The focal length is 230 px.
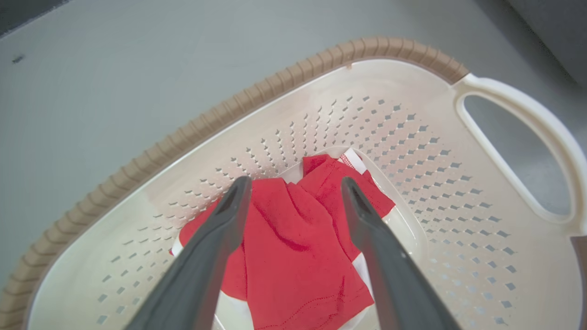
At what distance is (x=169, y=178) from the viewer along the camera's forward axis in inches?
6.02

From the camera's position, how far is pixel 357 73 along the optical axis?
0.170 metres

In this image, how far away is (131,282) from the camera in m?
0.170

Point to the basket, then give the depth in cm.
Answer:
[322, 56], 15.2 cm

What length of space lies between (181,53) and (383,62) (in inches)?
10.95

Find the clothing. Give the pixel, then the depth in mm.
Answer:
(294, 244), 208 mm

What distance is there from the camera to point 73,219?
4.71 inches

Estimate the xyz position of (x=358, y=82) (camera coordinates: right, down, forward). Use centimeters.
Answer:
(5.1, -6.4, 17.7)

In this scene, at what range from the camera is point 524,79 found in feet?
1.101

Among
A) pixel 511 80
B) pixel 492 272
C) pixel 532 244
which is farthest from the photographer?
pixel 511 80

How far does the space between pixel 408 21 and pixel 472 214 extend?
0.306 metres

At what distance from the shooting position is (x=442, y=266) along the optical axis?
207 millimetres

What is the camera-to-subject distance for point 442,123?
167mm

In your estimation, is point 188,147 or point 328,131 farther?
point 328,131

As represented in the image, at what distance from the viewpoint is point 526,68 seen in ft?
1.102

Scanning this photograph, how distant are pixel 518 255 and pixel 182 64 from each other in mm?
404

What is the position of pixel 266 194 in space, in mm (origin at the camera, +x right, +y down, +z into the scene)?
(-25, 28, 216)

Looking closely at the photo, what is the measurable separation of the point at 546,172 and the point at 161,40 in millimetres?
591

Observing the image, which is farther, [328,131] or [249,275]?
[328,131]
